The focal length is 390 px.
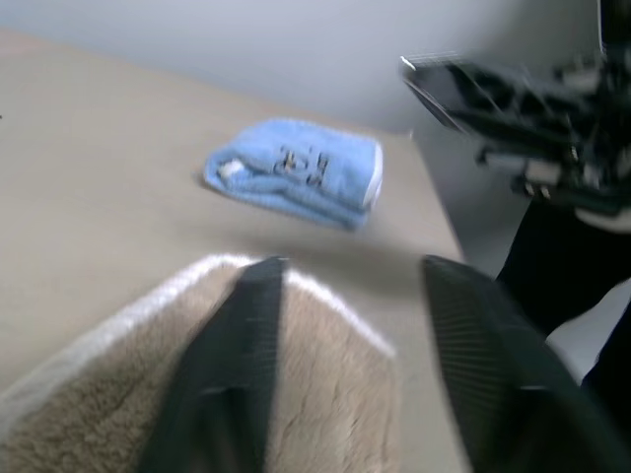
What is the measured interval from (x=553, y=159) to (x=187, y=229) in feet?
0.77

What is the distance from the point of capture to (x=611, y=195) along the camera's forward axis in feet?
0.48

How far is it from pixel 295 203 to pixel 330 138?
8.0 cm

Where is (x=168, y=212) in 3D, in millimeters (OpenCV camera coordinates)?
(-114, -21, 301)

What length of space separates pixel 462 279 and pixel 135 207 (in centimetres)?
27.2

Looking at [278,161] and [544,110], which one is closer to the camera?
[544,110]

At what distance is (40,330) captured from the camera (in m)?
0.19

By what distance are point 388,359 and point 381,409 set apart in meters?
0.04

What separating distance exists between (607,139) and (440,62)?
70mm

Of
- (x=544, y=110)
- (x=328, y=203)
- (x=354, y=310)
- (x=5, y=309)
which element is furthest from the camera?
(x=328, y=203)

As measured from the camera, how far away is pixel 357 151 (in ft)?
1.18

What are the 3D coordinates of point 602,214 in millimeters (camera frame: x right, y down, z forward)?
(117, -10, 154)

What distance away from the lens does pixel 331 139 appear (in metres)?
0.37

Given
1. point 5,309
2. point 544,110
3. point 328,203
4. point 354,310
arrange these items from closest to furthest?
1. point 544,110
2. point 5,309
3. point 354,310
4. point 328,203

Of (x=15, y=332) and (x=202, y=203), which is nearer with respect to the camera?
(x=15, y=332)

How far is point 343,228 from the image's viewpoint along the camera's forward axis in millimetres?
349

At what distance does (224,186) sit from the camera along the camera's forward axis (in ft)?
1.11

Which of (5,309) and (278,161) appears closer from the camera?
(5,309)

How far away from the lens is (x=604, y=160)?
146 mm

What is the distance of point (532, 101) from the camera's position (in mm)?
145

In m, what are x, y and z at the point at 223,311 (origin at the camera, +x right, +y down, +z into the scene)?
(-0.018, 0.014, 0.077)

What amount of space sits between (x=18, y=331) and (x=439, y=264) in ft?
0.66

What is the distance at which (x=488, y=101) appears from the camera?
142 mm
